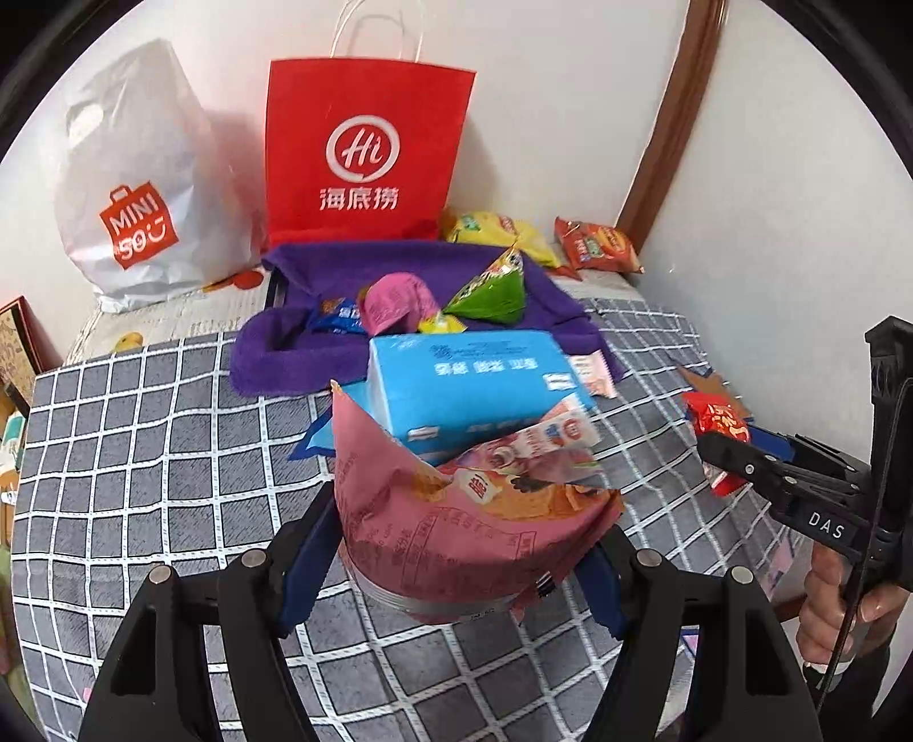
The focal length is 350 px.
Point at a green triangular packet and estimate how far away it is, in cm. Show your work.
Position in the image: (491, 291)
Opposite edges: (475, 276), (515, 323)
Apparent size = sqrt((515 - 475)^2 + (323 - 276)^2) = 62 px
True size: about 6.6 cm
Distance from the camera = focal length * true size / apparent size = 350 * 6.6 / 62 = 37.3 cm
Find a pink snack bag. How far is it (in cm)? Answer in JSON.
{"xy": [457, 514], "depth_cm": 8.4}
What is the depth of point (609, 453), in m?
0.292
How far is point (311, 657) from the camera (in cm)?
14.3
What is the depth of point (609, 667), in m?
0.166
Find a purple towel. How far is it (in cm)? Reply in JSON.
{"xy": [320, 274], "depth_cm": 38.2}
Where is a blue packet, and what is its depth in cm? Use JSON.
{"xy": [337, 317], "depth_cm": 31.5}
